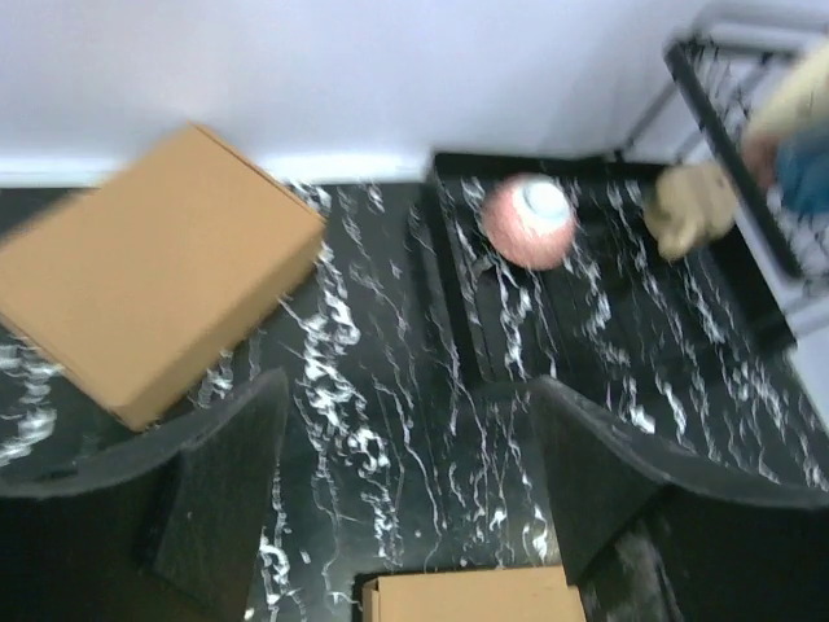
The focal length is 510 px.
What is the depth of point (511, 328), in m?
0.56
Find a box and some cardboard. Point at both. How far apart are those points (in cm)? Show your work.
Box: at (520, 595), depth ~ 39.2 cm
Cardboard: at (145, 275), depth ~ 43.2 cm
Gap in the image plane ~ 40.4 cm
Depth gap = 43.2 - 39.2 = 4.0 cm
Distance = sqrt(gap in the image plane**2 + depth gap**2) = sqrt(40.4**2 + 4.0**2) = 40.6 cm
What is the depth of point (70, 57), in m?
0.45
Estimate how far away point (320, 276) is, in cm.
53.8
